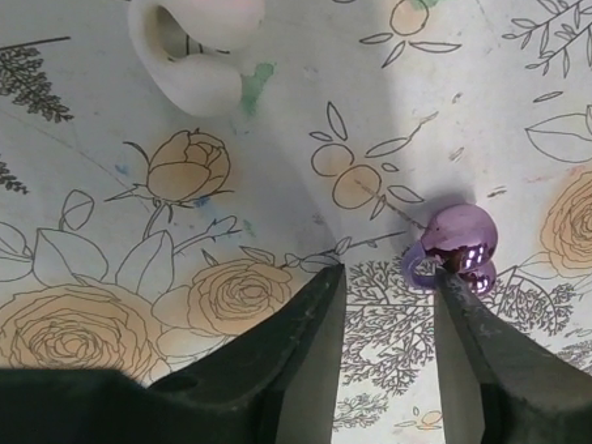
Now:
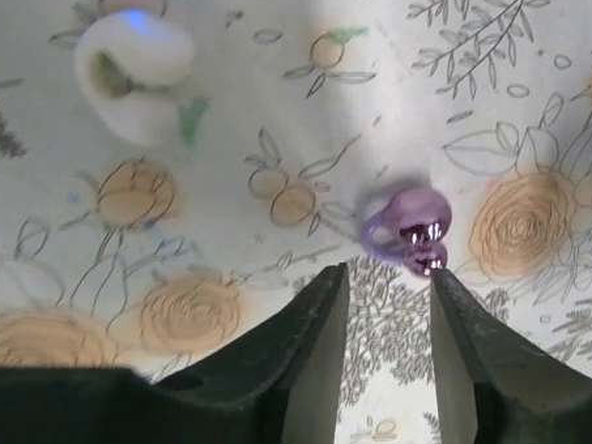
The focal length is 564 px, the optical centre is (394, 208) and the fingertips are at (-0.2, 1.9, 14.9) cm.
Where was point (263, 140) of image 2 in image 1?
[330, 113]
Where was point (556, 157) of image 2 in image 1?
out of view
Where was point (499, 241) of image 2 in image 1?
[572, 234]
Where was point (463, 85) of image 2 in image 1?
[556, 61]
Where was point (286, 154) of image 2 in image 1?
[355, 130]
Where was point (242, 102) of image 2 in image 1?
[311, 70]
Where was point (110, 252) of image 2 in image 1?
[158, 228]
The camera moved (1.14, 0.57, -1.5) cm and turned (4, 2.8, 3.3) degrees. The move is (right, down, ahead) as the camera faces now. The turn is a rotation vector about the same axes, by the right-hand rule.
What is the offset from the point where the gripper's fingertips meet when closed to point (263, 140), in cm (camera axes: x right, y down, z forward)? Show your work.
In image 1: (330, 113)
Lens distortion: small
With the camera's turn undone = (330, 113) rotated by (-4, -2.8, -3.3) degrees = (298, 157)
Parallax in x = 298 − 263 = 35 px
Pixels from centre = 298 − 394 = -96 px
Depth = (focal length × move right − pixels from centre × move ahead) ÷ parallax = (564 × 1.14 − (-96) × (-1.5)) ÷ 35 = (642.96 − 144) ÷ 35 = 498.96 ÷ 35 = 14.3 cm
Right of the camera = (x − centre x) × depth ÷ focal length = (263 − 394) × 14.3 ÷ 564 = -3.3 cm
Down from the camera = (y − centre y) × depth ÷ focal length = (140 − 208) × 14.3 ÷ 564 = -1.7 cm
From the fingertips = (right, down, depth) − fingertips = (-3.3, -1.7, 14.3) − (-0.2, 1.9, 14.9) = (-3.1, -3.6, -0.6) cm
Between the fingers? no
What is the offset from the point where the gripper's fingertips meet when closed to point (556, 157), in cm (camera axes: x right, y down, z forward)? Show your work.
In image 1: out of view, so can't triangulate
Depth ≈ 17.7 cm
Right of the camera = (x − centre x) × depth ÷ focal length = (556 − 394) × 17.7 ÷ 564 = 5.1 cm
Down from the camera = (y − centre y) × depth ÷ focal length = (157 − 208) × 17.7 ÷ 564 = -1.6 cm
From the fingertips = (right, down, depth) − fingertips = (5.1, -1.6, 17.7) − (-0.2, 1.9, 14.9) = (5.3, -3.5, 2.8) cm
Between the fingers? no
